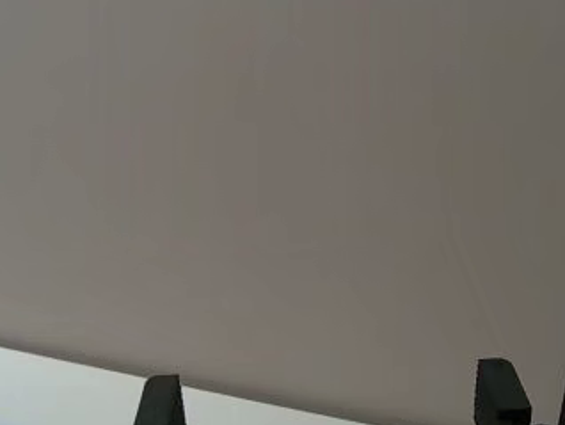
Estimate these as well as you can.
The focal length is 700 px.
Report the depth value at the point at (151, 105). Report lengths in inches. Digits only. 18.6
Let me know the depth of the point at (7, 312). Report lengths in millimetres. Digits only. 562
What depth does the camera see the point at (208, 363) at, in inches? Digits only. 20.5
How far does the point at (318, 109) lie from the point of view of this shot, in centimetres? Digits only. 44.0
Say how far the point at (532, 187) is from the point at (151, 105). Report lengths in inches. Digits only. 9.9
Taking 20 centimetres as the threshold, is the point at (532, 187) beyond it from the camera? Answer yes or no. yes
